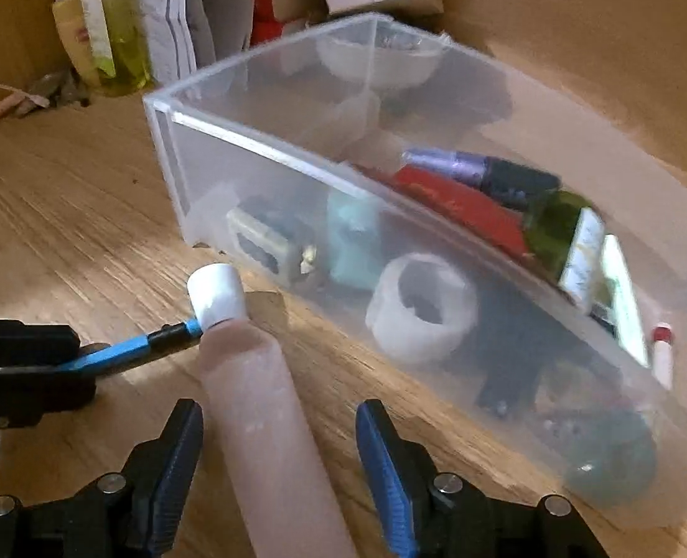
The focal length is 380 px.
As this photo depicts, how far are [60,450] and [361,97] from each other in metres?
0.247

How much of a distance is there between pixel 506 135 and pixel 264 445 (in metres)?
0.207

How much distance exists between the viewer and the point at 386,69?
217 mm

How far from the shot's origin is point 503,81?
18.1 centimetres

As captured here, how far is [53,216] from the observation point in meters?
0.175

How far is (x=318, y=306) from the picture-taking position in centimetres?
15.1

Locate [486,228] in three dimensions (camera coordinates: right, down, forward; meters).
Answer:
(0.049, -0.017, 0.123)

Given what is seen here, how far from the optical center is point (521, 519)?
6.8 cm

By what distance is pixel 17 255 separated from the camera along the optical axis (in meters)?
0.156

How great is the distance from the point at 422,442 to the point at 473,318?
0.058 metres

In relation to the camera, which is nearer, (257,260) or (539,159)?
(257,260)

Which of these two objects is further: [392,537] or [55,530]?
[392,537]

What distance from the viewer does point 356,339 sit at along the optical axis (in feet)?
0.496

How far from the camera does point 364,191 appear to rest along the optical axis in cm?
9.1

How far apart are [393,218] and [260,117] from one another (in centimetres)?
10.1

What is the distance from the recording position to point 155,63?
258 millimetres

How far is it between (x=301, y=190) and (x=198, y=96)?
2.45 inches

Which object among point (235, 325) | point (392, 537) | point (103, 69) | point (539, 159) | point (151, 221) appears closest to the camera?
point (392, 537)

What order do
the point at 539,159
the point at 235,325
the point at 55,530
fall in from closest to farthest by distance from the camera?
the point at 55,530, the point at 235,325, the point at 539,159

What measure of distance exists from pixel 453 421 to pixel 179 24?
28.1 centimetres

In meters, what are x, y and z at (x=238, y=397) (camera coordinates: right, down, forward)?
(-0.034, 0.039, 0.117)

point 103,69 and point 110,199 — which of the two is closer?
point 110,199

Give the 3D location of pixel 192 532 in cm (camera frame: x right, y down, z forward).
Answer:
(-4.7, 8.3, 9.9)
